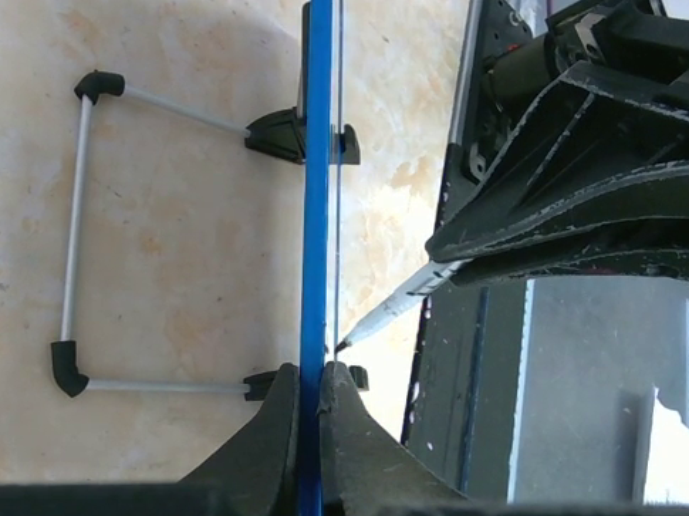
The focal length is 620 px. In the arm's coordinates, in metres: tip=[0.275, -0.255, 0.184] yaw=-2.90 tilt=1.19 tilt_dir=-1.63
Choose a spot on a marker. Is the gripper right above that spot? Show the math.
Marker: at (435, 273)
Spot straight below the gripper: (88, 405)
Gap right in the image: about 0.086 m
Gap up in the image: about 0.048 m
Image right, in the arm's axes = (cos(yaw), sin(yaw)) = (cos(-2.90), sin(-2.90)) = (-0.971, -0.239)
Image up, in the arm's axes = (-sin(yaw), cos(yaw)) = (0.239, -0.971)
Move = gap right * image right + gap up * image up = 0.086 * (-0.971, -0.239) + 0.048 * (0.239, -0.971) = (-0.072, -0.067) m
Target = tip + move = (0.275, -0.255) + (-0.072, -0.067) = (0.203, -0.322) m
Length of the move = sqrt((-0.072)^2 + (-0.067)^2) = 0.098 m
Lined up (within 0.02 m)? 0.098 >= 0.02, so no
